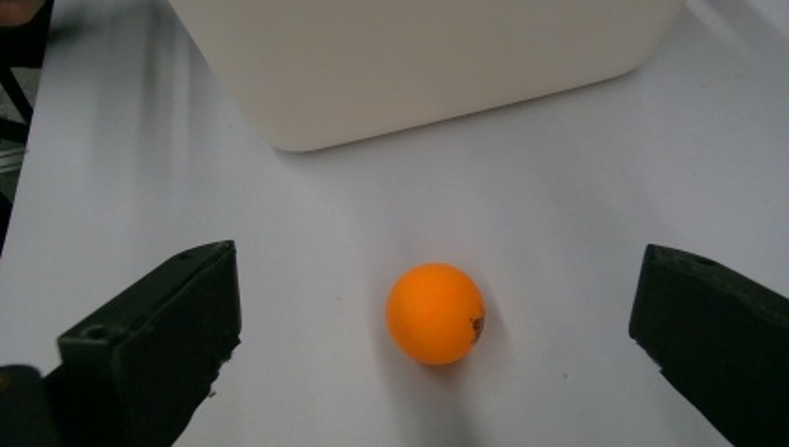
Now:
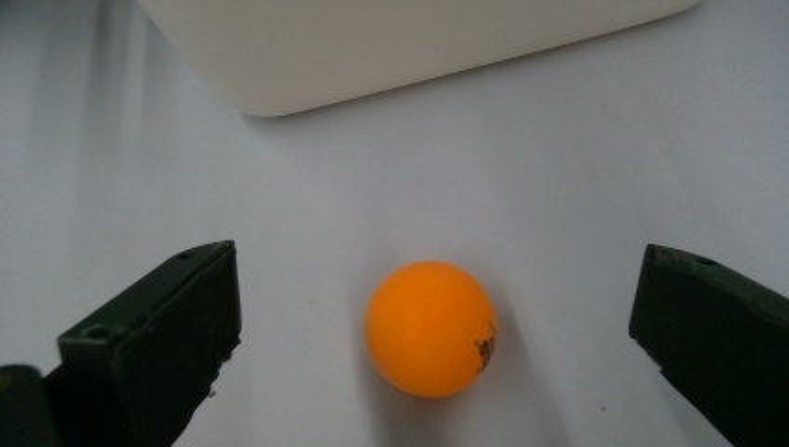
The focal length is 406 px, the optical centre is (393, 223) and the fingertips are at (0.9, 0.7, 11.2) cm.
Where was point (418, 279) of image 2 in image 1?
[427, 274]
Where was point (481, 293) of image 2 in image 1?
[473, 286]
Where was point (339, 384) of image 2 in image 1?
[362, 361]
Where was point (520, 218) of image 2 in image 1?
[506, 231]
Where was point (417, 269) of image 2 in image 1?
[425, 267]
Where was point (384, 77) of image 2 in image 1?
[394, 120]
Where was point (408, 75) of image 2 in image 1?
[413, 118]
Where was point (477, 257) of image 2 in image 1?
[470, 263]
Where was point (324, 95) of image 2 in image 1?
[345, 135]
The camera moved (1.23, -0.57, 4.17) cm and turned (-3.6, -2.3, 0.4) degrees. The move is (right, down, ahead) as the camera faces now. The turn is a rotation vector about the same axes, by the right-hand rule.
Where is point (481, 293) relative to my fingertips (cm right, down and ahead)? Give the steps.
In image 1: (473, 286)
Lens distortion: small
Without the rotation = (473, 286) rotated by (3.6, 2.3, -0.4) degrees = (490, 260)
Parallax in y = 260 - 293 = -33 px
Pixels from centre = 260 - 223 = 37 px
Depth = (focal length * move down - pixels from centre * move ahead) / parallax = (406 * (-0.57) - 37 * 4.17) / (-33) = (-231.42 - 154.29) / (-33) = -385.71 / (-33) = 11.7 cm
Right of the camera = (x - centre x) * depth / focal length = (481 - 393) * 11.7 / 406 = 2.5 cm
Down from the camera = (y - centre y) * depth / focal length = (293 - 223) * 11.7 / 406 = 2.0 cm
Offset = (right, down, depth) - fingertips = (2.5, 2.0, 11.7) - (0.9, 0.7, 11.2) = (1.6, 1.3, 0.5) cm
Between the fingers? maybe
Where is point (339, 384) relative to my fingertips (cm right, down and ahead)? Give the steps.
In image 1: (362, 361)
Lens distortion: small
Without the rotation = (362, 361) rotated by (3.6, 2.3, -0.4) degrees = (380, 333)
Parallax in y = 333 - 384 = -51 px
Pixels from centre = 333 - 223 = 110 px
Depth = (focal length * move down - pixels from centre * move ahead) / parallax = (406 * (-0.57) - 110 * 4.17) / (-51) = (-231.42 - 458.7) / (-51) = -690.12 / (-51) = 13.5 cm
Right of the camera = (x - centre x) * depth / focal length = (339 - 393) * 13.5 / 406 = -1.8 cm
Down from the camera = (y - centre y) * depth / focal length = (384 - 223) * 13.5 / 406 = 5.4 cm
Offset = (right, down, depth) - fingertips = (-1.8, 5.4, 13.5) - (0.9, 0.7, 11.2) = (-2.7, 4.7, 2.3) cm
Between the fingers? no
